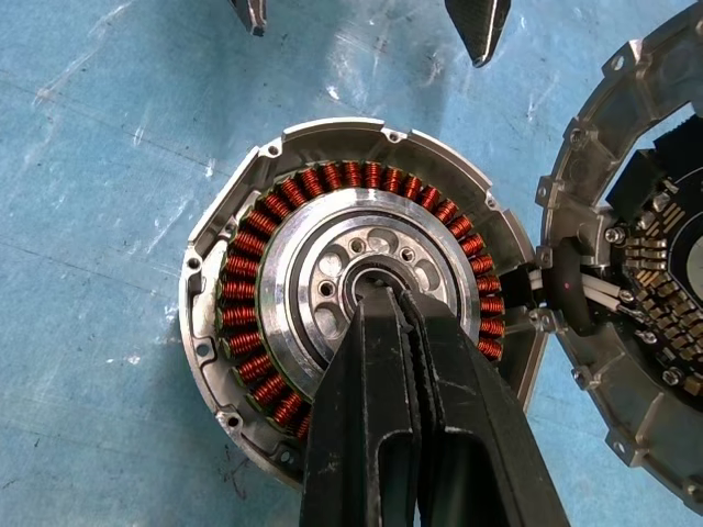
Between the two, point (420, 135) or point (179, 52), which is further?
point (179, 52)

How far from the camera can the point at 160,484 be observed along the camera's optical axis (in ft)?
0.336

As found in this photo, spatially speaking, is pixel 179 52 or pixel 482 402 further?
pixel 179 52

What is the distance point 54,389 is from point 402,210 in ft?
0.307

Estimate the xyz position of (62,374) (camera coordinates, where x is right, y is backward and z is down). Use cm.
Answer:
(-6.7, -10.2, 2.6)

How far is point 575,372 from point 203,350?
0.290ft

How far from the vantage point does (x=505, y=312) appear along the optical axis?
120 mm

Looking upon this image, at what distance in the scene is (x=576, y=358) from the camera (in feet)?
0.354

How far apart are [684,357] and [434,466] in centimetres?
6.2

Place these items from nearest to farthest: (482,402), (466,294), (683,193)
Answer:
(482,402) → (683,193) → (466,294)

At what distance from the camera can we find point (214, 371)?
95 mm

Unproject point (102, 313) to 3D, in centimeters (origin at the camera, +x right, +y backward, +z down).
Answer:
(-6.1, -10.8, 1.2)

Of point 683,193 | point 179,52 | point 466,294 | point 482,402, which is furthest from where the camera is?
point 179,52

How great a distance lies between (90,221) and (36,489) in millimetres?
64

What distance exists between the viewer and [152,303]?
0.113 meters

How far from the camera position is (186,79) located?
0.137m

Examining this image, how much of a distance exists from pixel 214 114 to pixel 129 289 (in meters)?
0.060

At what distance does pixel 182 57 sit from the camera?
0.455 ft

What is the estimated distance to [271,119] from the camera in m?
0.142

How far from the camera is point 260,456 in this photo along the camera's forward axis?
0.090m

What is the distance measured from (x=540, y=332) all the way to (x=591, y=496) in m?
0.075

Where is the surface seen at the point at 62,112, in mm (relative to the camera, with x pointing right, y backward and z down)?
(-80, -121, -43)

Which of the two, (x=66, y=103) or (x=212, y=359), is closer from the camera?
(x=212, y=359)
